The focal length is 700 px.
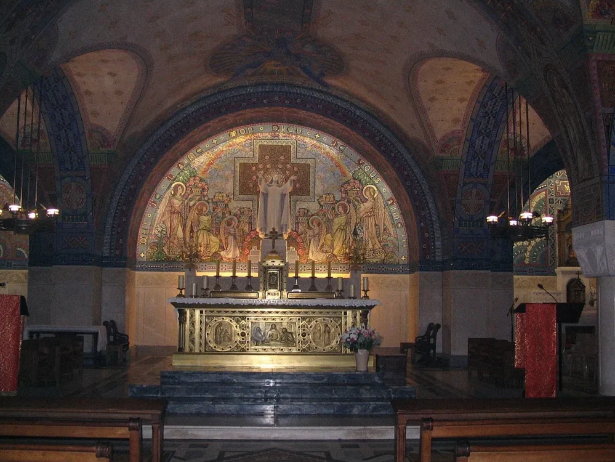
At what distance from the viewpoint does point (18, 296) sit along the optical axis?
32.7 feet

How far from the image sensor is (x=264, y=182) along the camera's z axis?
703 inches

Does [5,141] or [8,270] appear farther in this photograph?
[8,270]

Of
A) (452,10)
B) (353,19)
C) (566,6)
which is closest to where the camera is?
(566,6)

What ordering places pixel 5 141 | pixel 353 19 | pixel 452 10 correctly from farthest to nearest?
pixel 5 141 → pixel 353 19 → pixel 452 10

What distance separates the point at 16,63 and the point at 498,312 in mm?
11813

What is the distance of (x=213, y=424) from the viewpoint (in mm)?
8840

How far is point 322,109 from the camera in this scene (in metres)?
17.5

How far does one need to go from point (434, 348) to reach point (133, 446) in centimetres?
1182

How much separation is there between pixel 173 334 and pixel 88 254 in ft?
10.7

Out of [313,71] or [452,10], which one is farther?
[313,71]

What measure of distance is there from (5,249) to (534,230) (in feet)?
48.2

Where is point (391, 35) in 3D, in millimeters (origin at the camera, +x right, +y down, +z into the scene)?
(1642, -3805, 13560)

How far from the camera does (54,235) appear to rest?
53.1ft

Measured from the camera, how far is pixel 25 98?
13600 millimetres

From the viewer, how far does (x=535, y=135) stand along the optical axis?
1678cm

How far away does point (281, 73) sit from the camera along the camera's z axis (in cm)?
1689

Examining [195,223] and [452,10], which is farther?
[195,223]

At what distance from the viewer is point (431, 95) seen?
15.4 meters

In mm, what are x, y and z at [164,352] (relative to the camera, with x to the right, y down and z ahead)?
(-3721, 3138, 18051)

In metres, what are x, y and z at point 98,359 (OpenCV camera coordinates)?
(-4.69, 2.88, 15.63)

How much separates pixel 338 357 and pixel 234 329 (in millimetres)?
1978

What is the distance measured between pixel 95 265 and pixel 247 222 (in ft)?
13.7
